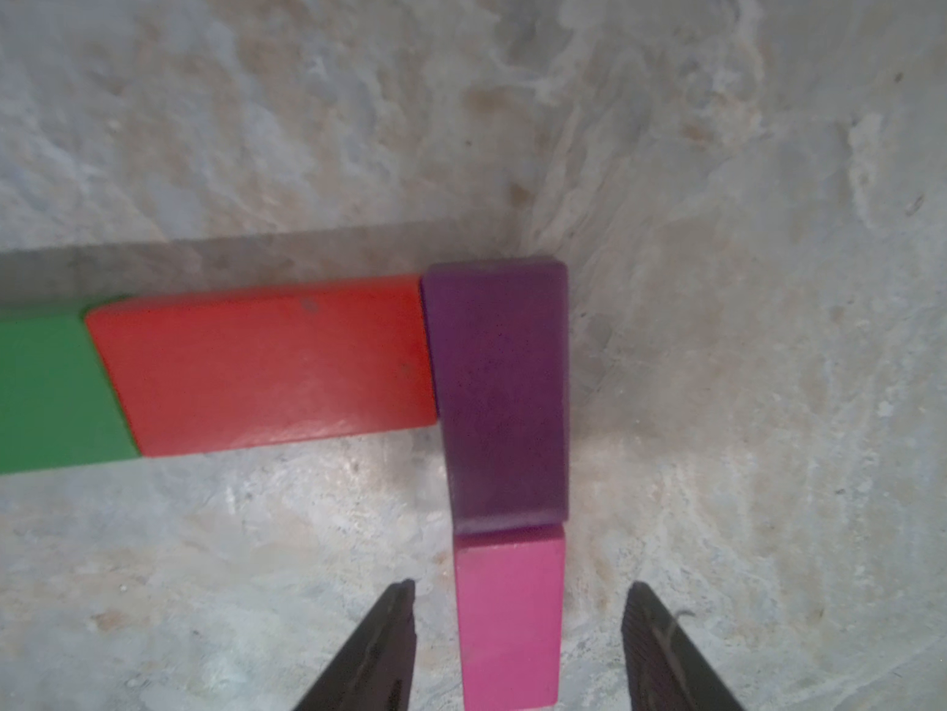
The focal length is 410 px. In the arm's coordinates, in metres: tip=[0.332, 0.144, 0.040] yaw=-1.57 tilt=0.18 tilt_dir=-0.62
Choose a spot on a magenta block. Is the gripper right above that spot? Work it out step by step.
Magenta block: pixel (510, 611)
Where the gripper would land: (516, 558)
Offset right in the image ≈ -0.002 m
Offset up in the image ≈ -0.016 m
Image right, in the arm's axes = (cos(yaw), sin(yaw)) = (cos(-1.57), sin(-1.57)) = (0.001, -1.000)
Image up, in the arm's axes = (-sin(yaw), cos(yaw)) = (1.000, 0.001)
Move = offset right × image right + offset up × image up = -0.002 × (0.001, -1.000) + (-0.016) × (1.000, 0.001) = (-0.016, 0.002) m
Goal = tip + move = (0.332, 0.144) + (-0.016, 0.002) = (0.316, 0.146) m
Length of the move = √((-0.016)² + 0.002²) = 0.016 m
Lined up (within 0.02 m)? 0.016 < 0.02, so yes
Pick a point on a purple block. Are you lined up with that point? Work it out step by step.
Purple block: pixel (498, 391)
Where the gripper would land: (516, 558)
Offset right in the image ≈ -0.004 m
Offset up in the image ≈ 0.044 m
Image right, in the arm's axes = (cos(yaw), sin(yaw)) = (cos(-1.57), sin(-1.57)) = (0.001, -1.000)
Image up, in the arm's axes = (-sin(yaw), cos(yaw)) = (1.000, 0.001)
Move = offset right × image right + offset up × image up = -0.004 × (0.001, -1.000) + 0.044 × (1.000, 0.001) = (0.044, 0.004) m
Goal = tip + move = (0.332, 0.144) + (0.044, 0.004) = (0.376, 0.148) m
Length of the move = √(0.044² + 0.004²) = 0.044 m
Lined up (within 0.02 m)? 0.044 ≥ 0.02, so no
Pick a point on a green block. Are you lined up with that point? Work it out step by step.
Green block: pixel (30, 391)
Where the gripper would land: (516, 558)
Offset right in the image ≈ -0.094 m
Offset up in the image ≈ 0.049 m
Image right, in the arm's axes = (cos(yaw), sin(yaw)) = (cos(-1.57), sin(-1.57)) = (0.001, -1.000)
Image up, in the arm's axes = (-sin(yaw), cos(yaw)) = (1.000, 0.001)
Move = offset right × image right + offset up × image up = -0.094 × (0.001, -1.000) + 0.049 × (1.000, 0.001) = (0.049, 0.094) m
Goal = tip + move = (0.332, 0.144) + (0.049, 0.094) = (0.381, 0.238) m
Length of the move = √(0.049² + 0.094²) = 0.106 m
Lined up (within 0.02 m)? 0.106 ≥ 0.02, so no
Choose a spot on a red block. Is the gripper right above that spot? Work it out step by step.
Red block: pixel (265, 369)
Where the gripper would land: (516, 558)
Offset right in the image ≈ -0.051 m
Offset up in the image ≈ 0.051 m
Image right, in the arm's axes = (cos(yaw), sin(yaw)) = (cos(-1.57), sin(-1.57)) = (0.001, -1.000)
Image up, in the arm's axes = (-sin(yaw), cos(yaw)) = (1.000, 0.001)
Move = offset right × image right + offset up × image up = -0.051 × (0.001, -1.000) + 0.051 × (1.000, 0.001) = (0.051, 0.051) m
Goal = tip + move = (0.332, 0.144) + (0.051, 0.051) = (0.383, 0.195) m
Length of the move = √(0.051² + 0.051²) = 0.072 m
Lined up (within 0.02 m)? 0.072 ≥ 0.02, so no
